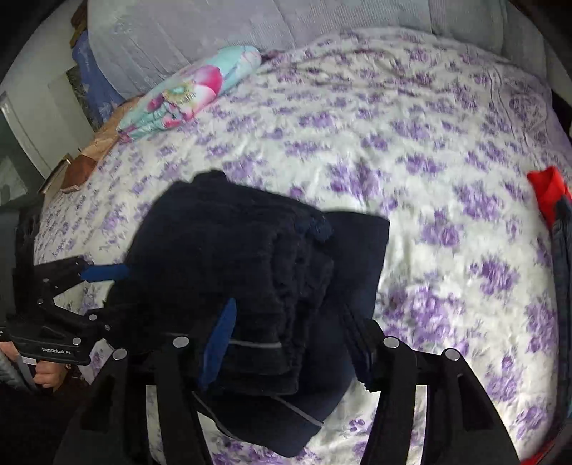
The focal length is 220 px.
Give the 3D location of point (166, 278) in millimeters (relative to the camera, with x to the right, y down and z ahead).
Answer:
(-101, 29, 163)

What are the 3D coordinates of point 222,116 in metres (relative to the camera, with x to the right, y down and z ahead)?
(-0.151, -0.294, 0.434)

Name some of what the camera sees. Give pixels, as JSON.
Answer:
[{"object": "headboard", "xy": [214, 32]}]

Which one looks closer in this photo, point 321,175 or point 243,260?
point 243,260

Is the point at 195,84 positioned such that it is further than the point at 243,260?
Yes

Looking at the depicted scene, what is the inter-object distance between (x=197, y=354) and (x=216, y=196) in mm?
188

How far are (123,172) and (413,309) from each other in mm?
625

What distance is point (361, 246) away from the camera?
0.551ft

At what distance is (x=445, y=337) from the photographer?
13.3 cm

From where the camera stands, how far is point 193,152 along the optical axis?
0.375m

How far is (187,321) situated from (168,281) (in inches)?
1.61

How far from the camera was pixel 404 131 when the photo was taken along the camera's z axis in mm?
280

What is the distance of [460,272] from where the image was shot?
15.7 cm

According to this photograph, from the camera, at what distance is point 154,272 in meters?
0.171

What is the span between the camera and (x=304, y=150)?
29.0 centimetres

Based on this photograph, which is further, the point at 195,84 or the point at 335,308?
the point at 195,84

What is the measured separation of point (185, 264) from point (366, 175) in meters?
0.218

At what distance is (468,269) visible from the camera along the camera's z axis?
15.5cm
